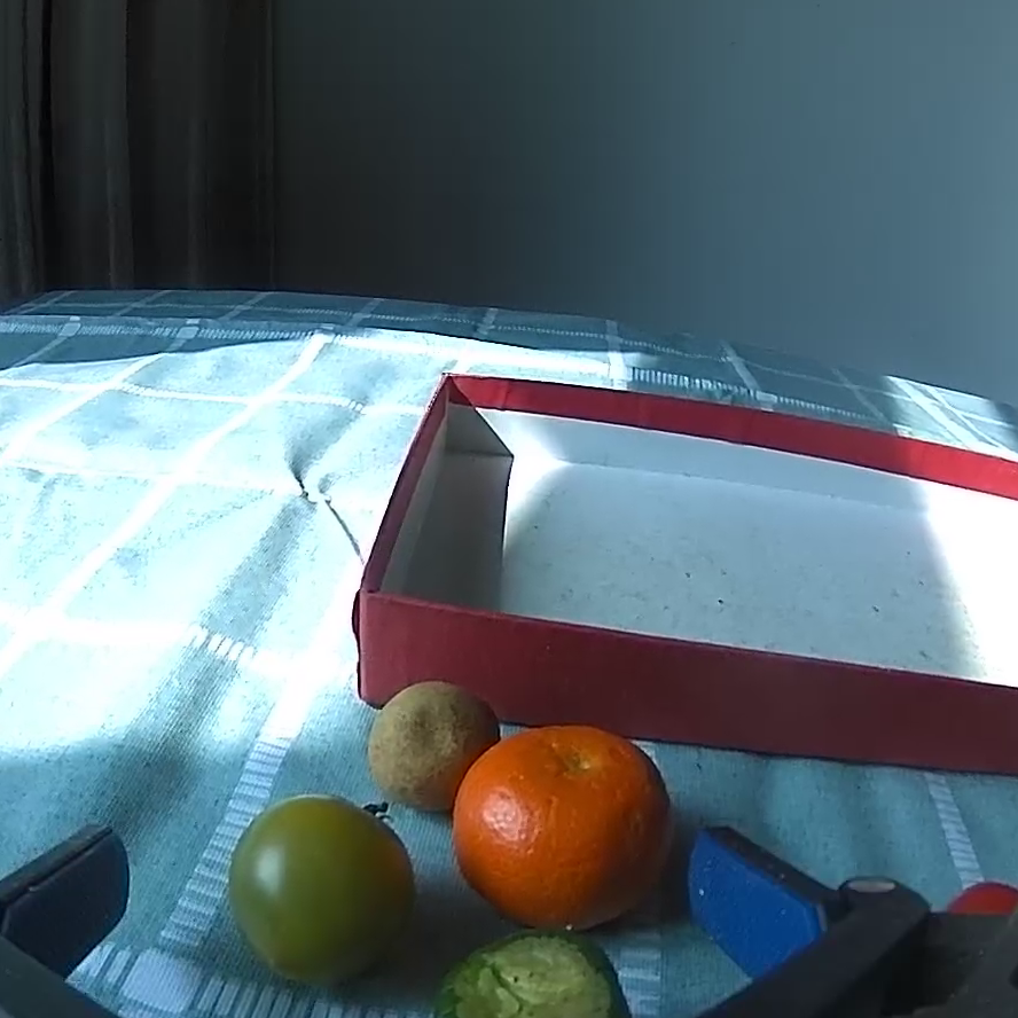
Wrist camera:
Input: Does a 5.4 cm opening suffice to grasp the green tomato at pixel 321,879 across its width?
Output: yes
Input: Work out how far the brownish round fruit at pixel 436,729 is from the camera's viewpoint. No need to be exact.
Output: Roughly 18 cm.
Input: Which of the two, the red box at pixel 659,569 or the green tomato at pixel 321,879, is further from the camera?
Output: Farther: the red box
